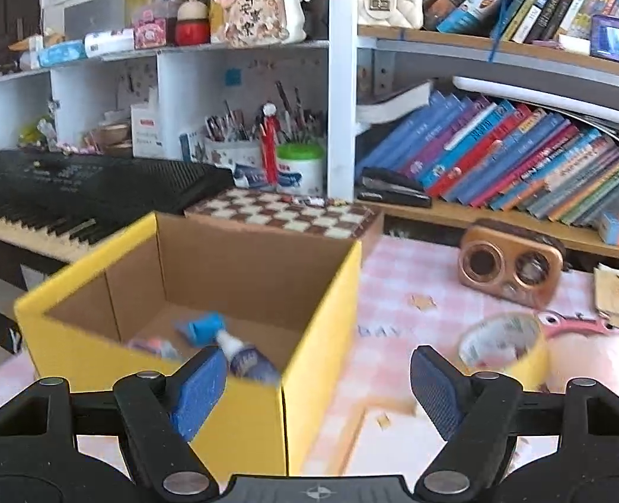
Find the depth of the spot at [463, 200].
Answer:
72.7 centimeters
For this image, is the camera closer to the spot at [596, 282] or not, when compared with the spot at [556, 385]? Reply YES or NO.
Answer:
NO
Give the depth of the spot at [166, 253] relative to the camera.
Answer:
48.9 centimeters
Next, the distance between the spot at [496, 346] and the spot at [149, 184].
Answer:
64.4 centimeters
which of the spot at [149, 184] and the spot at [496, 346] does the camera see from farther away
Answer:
The spot at [149, 184]
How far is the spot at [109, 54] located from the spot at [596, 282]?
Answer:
105.4 centimeters
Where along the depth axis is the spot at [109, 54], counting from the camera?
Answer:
86.8 centimeters
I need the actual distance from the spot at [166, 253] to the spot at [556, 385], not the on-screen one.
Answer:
43.1 centimeters
